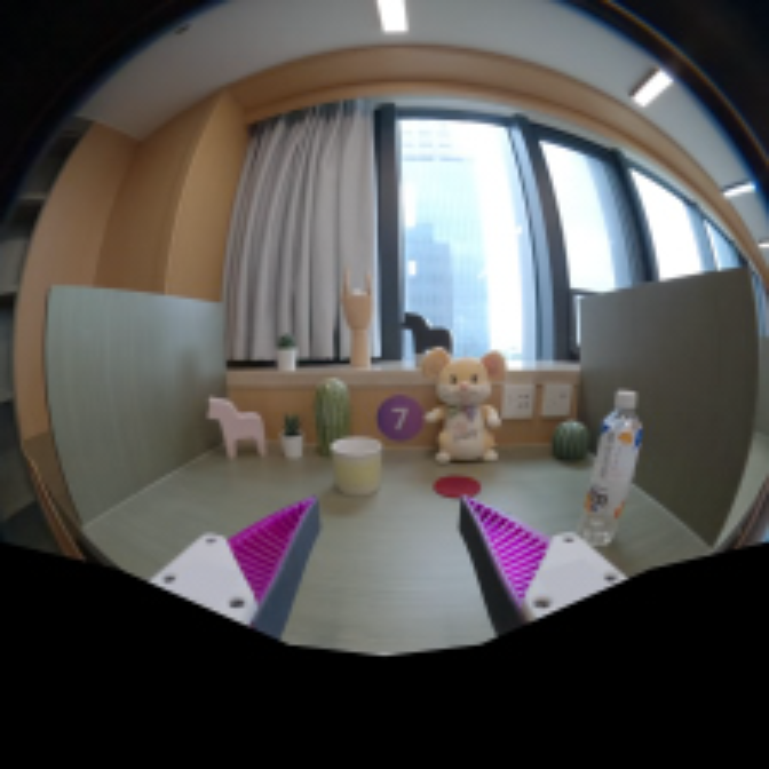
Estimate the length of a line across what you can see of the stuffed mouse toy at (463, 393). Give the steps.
Physical size ≈ 22.0 cm
Edges: (463, 358), (463, 458)
Size in pixels = 458 - 358 = 100 px
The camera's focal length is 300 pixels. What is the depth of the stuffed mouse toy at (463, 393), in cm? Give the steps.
Distance = focal length × physical size / size in pixels = 300 × 22.0 / 100 = 66.0 cm
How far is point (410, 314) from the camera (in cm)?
79.3
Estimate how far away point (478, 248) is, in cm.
129.4
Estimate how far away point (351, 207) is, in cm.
103.2
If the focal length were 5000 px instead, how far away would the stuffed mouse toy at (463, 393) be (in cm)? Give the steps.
Distance = focal length × physical size / size in pixels = 5000 × 22.0 / 100 = 1100.0 cm
